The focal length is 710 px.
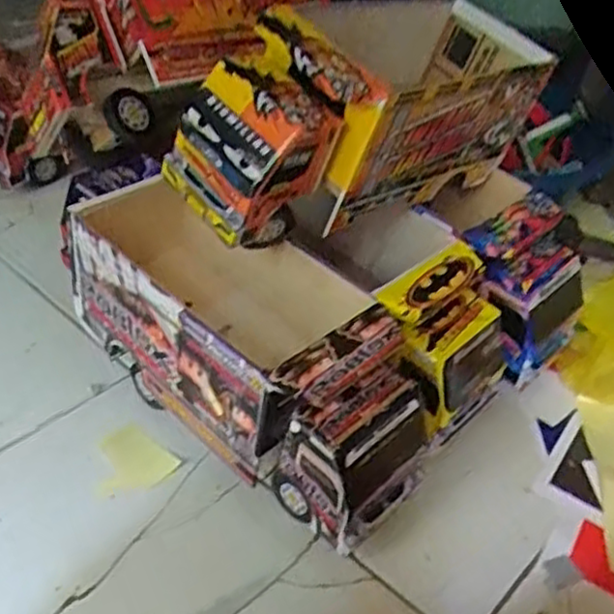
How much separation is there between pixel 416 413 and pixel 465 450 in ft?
0.449

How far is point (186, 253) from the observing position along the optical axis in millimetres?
734

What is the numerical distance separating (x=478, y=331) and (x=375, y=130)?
20.4cm

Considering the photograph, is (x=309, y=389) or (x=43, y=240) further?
(x=43, y=240)

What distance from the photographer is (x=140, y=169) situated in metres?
0.736

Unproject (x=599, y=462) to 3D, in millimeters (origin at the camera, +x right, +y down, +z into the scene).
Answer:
(268, 143, 663)

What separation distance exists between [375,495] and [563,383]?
0.297 metres

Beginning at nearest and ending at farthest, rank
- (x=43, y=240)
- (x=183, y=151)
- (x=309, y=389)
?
(x=309, y=389) < (x=183, y=151) < (x=43, y=240)

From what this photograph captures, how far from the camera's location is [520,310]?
2.168 ft

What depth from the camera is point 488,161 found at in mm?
716

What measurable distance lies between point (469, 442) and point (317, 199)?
274mm

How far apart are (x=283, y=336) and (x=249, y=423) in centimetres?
11.8

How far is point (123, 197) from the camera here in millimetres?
611

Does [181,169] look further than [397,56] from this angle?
No

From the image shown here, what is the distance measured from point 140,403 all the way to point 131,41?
0.344 m

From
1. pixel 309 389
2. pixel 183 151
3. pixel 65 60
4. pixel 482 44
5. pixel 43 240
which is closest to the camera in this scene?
pixel 309 389

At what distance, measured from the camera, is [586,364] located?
0.715 meters

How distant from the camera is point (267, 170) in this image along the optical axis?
51.4 cm

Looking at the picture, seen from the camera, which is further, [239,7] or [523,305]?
[239,7]

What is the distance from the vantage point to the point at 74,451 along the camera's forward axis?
0.633 meters

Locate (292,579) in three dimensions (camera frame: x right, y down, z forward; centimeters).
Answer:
(-1.2, 21.5, 56.0)

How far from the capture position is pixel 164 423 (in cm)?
66.6

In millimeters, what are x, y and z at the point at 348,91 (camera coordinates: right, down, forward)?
(29, -152, 502)
